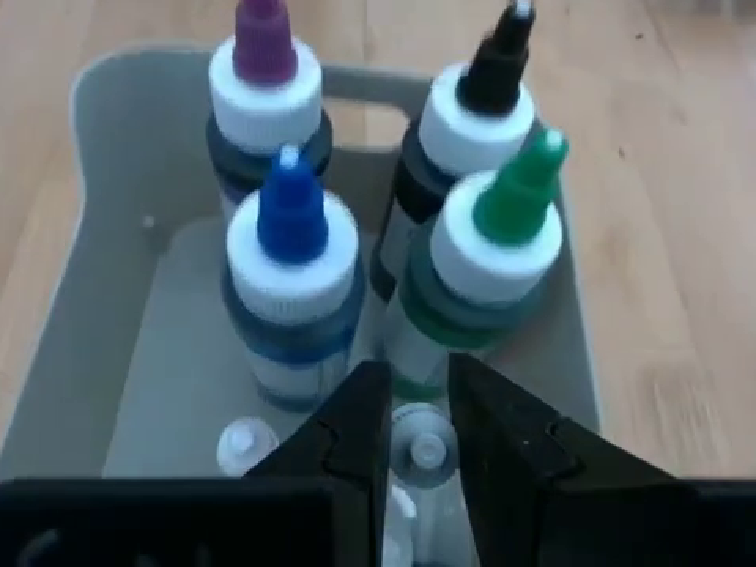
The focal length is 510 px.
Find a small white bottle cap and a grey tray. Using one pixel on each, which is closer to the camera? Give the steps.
Small white bottle cap: at (266, 117), depth ≈ 11.9 cm
Grey tray: at (137, 386), depth ≈ 18.1 cm
Comparison: 11.9 < 18.1
Closer: small white bottle cap
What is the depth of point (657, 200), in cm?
25.1
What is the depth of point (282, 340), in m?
0.117
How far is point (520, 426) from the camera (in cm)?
7.3
